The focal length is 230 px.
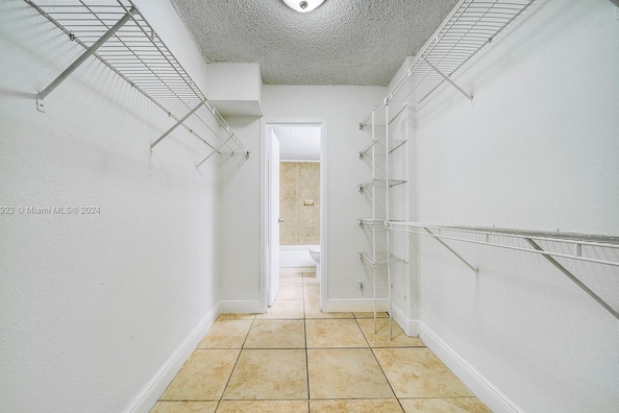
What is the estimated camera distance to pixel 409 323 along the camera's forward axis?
1837mm

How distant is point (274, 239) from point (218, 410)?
1636mm

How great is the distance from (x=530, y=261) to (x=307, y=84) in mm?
2147

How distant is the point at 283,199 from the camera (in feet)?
15.5

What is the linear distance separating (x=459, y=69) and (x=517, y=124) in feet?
1.97

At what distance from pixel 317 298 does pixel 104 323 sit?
83.0 inches

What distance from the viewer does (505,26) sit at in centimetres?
108

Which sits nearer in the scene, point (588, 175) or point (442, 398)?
point (588, 175)

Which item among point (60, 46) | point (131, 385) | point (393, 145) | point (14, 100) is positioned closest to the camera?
point (14, 100)

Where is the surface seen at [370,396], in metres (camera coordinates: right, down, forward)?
(0.32, 1.03, 1.22)

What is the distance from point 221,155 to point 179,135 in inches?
29.6

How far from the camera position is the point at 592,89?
793 millimetres

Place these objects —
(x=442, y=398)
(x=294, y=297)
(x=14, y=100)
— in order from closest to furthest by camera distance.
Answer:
1. (x=14, y=100)
2. (x=442, y=398)
3. (x=294, y=297)

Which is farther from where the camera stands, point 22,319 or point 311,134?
point 311,134

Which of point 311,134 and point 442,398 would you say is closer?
point 442,398

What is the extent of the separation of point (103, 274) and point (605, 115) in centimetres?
182

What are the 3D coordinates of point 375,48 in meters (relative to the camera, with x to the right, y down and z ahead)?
(0.50, -1.21, 1.79)

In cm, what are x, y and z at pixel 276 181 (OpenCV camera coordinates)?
(-41, -29, 268)

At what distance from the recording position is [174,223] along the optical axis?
137 cm

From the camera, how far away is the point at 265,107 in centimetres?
225

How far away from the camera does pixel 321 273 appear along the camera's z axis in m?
2.26

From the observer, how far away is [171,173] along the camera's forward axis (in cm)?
134

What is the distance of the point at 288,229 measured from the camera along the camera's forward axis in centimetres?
470
